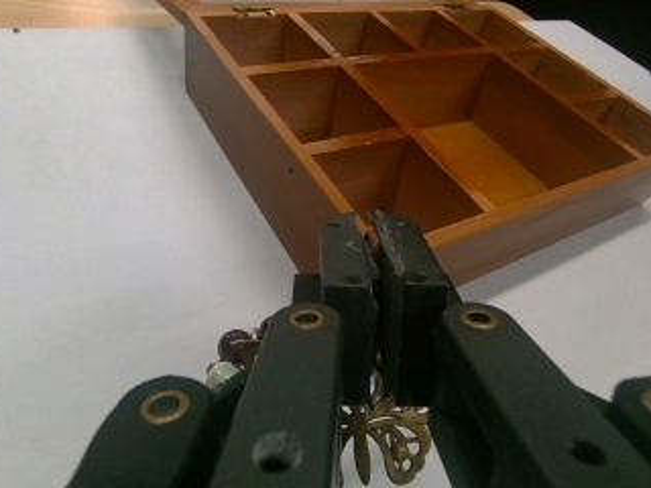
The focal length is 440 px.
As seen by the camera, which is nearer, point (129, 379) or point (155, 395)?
point (155, 395)

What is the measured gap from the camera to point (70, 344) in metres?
0.160

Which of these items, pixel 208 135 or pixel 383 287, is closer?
pixel 383 287

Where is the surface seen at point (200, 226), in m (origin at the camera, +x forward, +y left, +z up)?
(0.210, 0.060, 0.008)

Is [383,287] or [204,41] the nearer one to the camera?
[383,287]

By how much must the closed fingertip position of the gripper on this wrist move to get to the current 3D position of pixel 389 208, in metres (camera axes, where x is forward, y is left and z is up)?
(0.121, -0.025, 0.025)

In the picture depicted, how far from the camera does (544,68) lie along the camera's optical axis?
0.335 m

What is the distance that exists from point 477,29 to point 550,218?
0.728 ft

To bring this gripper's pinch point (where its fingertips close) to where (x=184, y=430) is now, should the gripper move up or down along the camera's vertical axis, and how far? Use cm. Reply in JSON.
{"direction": "down", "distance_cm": 1.7}

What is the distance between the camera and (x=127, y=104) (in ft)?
0.854

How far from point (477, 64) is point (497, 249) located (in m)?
0.157

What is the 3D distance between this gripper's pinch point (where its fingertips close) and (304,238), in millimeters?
83

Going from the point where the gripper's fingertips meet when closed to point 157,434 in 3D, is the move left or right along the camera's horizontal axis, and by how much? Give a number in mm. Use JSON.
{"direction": "left", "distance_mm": 29}

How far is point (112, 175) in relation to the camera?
0.220 metres

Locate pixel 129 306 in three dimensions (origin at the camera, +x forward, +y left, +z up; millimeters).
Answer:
(175, 79, -25)

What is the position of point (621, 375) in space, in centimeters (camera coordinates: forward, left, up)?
(20.6, -13.8, -6.1)

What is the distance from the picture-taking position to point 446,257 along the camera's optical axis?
180 millimetres

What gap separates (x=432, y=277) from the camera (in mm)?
80

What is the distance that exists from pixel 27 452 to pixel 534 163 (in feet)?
1.012

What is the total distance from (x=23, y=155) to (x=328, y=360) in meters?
0.223

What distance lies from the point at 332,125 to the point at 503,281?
130mm

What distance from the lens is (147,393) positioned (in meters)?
0.060

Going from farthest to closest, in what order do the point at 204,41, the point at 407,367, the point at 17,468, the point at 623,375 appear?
the point at 204,41 → the point at 623,375 → the point at 17,468 → the point at 407,367

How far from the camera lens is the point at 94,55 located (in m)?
0.288

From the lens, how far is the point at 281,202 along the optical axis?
0.662 feet

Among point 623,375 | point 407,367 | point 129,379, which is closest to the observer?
point 407,367

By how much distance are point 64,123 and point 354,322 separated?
0.759ft
